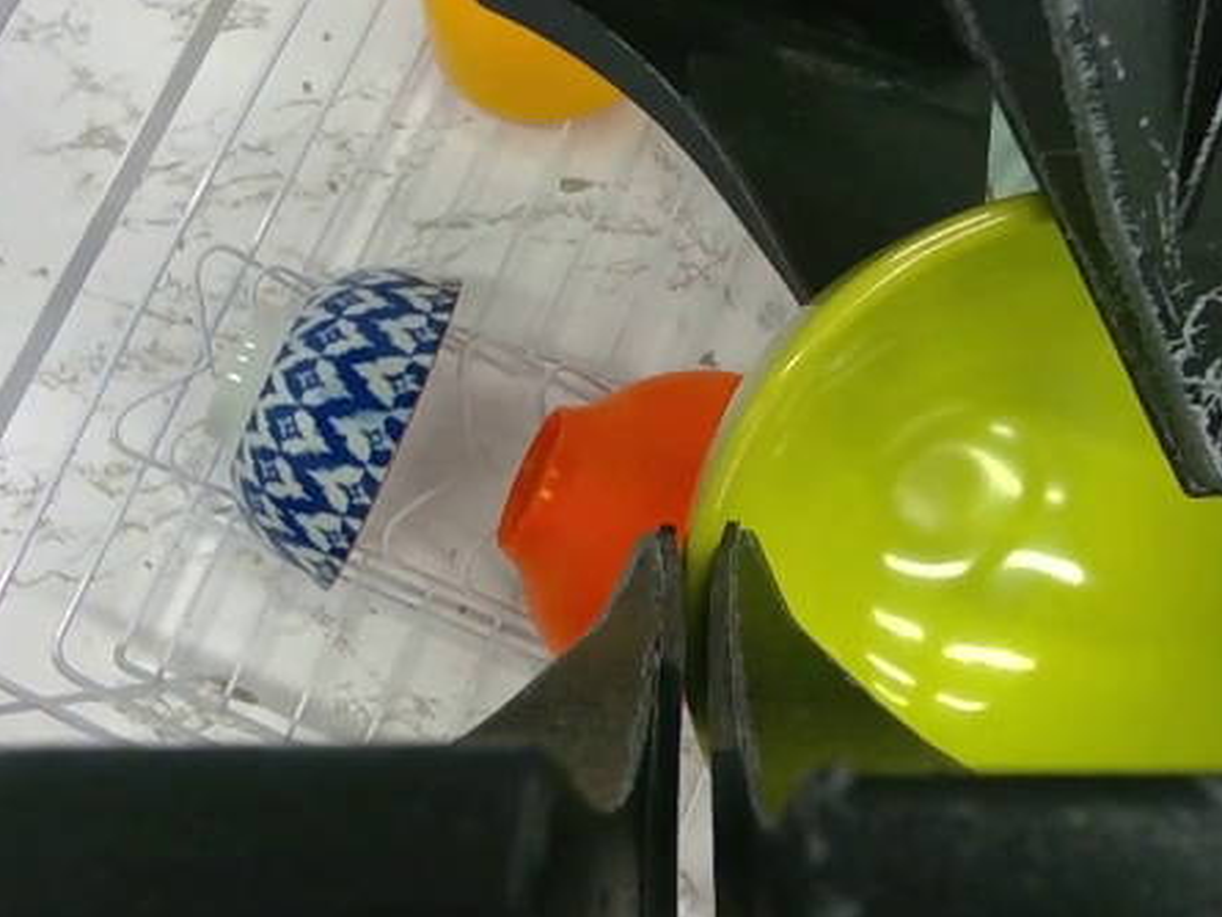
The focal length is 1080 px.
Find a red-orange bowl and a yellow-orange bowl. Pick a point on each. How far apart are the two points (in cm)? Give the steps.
Red-orange bowl: at (604, 527), depth ≈ 29.9 cm
Yellow-orange bowl: at (513, 64), depth ≈ 42.8 cm
Difference in the image plane ≈ 17.8 cm
Depth difference = 42.8 − 29.9 = 12.9 cm
Straight-line distance = √(difference in the image plane² + depth difference²) = √(17.8² + 12.9²) = 22.0 cm
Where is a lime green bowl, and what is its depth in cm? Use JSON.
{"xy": [1058, 499], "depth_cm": 18.1}
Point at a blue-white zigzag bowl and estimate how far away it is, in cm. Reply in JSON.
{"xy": [342, 422], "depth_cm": 31.9}
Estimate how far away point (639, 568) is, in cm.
12.5
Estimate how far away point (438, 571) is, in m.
0.430
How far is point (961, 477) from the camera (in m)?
0.180
